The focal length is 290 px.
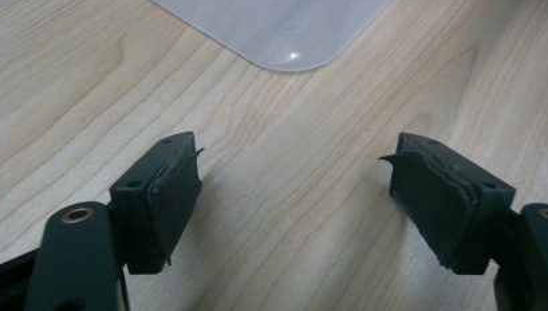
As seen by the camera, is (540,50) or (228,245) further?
(540,50)

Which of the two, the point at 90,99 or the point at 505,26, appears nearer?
the point at 90,99

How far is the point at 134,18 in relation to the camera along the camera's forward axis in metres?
0.141

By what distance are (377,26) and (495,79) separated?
5.7 centimetres

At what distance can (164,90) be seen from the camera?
0.401 ft

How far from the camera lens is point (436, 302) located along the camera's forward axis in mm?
90

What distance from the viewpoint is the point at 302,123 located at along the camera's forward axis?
4.58 inches

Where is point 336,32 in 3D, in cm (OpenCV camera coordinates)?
(3.0, -5.8, 13.8)

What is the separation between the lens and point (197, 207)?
102mm

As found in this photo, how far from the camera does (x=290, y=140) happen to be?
0.113 m

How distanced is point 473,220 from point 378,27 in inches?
4.28

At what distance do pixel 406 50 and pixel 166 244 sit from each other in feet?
0.425

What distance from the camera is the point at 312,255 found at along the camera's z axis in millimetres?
95

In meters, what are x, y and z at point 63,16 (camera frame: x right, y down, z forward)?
(-0.103, -0.068, 0.141)

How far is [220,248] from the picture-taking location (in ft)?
0.313

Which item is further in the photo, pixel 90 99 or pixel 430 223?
pixel 90 99

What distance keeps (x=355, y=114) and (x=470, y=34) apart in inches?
3.05

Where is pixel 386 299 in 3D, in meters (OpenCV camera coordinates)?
(0.035, 0.045, 0.090)

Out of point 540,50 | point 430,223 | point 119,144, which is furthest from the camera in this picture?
point 540,50

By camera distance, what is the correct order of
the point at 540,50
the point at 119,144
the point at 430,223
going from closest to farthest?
the point at 430,223
the point at 119,144
the point at 540,50

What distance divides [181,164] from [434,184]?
6.7 centimetres

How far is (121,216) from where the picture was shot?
64 millimetres
